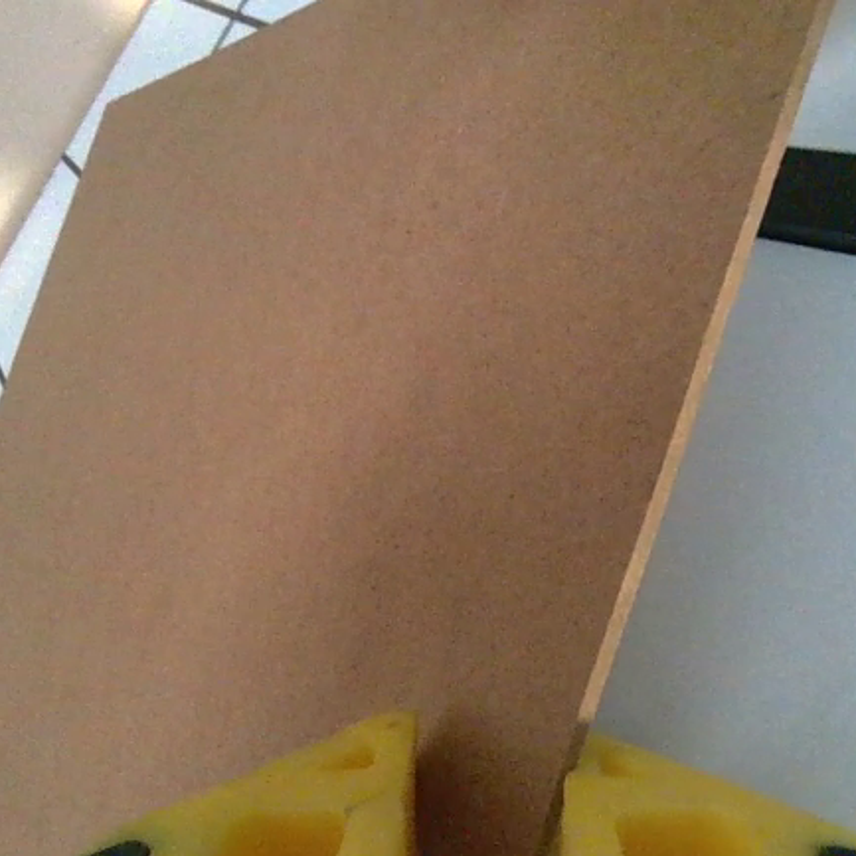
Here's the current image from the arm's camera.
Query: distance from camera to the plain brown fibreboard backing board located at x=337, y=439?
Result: 12.8 centimetres
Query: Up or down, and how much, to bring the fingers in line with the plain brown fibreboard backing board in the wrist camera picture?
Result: up: 2.1 centimetres
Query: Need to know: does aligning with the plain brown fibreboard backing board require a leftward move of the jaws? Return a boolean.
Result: true
